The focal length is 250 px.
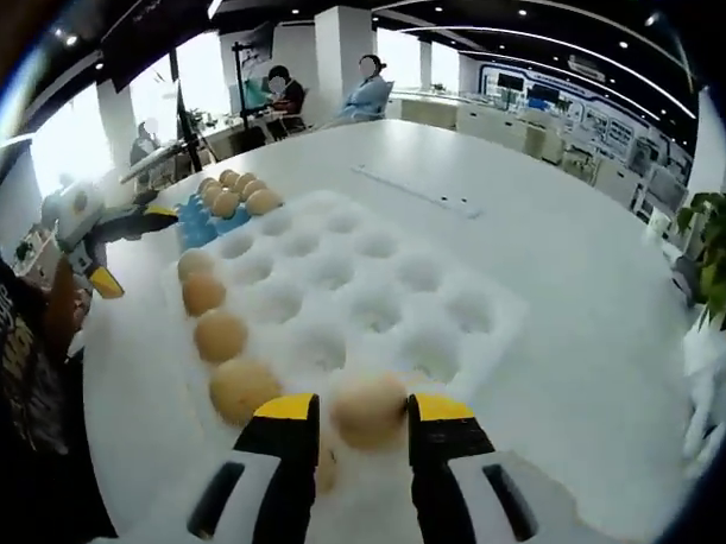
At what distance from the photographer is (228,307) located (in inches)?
7.33

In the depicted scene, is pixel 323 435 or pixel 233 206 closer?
pixel 323 435

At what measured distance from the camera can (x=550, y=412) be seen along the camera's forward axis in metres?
0.129

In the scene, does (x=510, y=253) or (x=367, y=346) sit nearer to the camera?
(x=367, y=346)

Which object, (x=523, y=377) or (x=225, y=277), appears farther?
(x=225, y=277)

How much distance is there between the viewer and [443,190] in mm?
401

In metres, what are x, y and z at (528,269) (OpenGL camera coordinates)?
(0.195, 0.005, -0.250)

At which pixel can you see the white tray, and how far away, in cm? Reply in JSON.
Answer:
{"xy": [371, 283], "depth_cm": 20.3}

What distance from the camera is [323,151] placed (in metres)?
0.614

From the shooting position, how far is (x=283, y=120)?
2.137 m

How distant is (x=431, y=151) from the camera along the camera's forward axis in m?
0.591

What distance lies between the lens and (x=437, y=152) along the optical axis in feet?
1.913

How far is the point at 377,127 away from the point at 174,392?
3.271 ft

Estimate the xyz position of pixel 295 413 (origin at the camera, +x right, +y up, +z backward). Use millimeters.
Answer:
(-25, -53, -80)

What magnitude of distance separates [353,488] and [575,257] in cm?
38.1

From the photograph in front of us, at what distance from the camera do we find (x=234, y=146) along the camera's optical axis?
2026mm

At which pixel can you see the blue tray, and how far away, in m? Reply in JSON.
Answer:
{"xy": [204, 222], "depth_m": 0.310}

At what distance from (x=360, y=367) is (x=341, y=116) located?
2.197 metres

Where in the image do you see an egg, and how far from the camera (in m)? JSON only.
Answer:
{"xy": [370, 409], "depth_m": 0.106}

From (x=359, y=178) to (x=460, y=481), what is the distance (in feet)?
1.529
